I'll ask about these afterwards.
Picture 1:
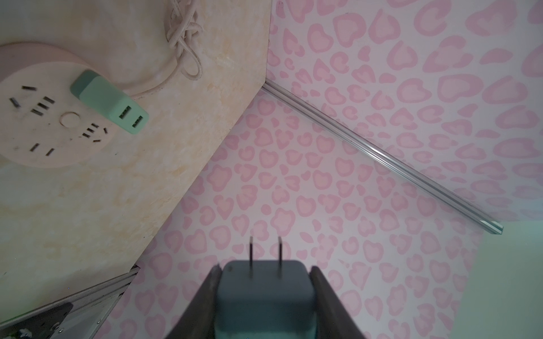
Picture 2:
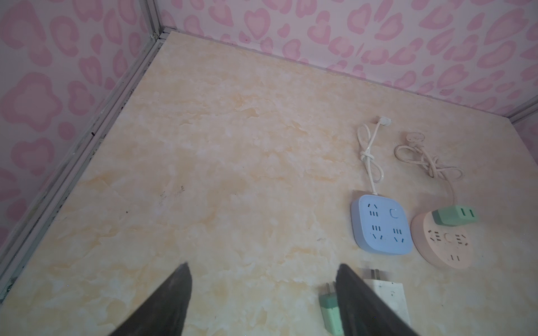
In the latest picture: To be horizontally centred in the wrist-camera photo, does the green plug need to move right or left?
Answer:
left
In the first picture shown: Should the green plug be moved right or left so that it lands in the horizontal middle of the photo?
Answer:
right
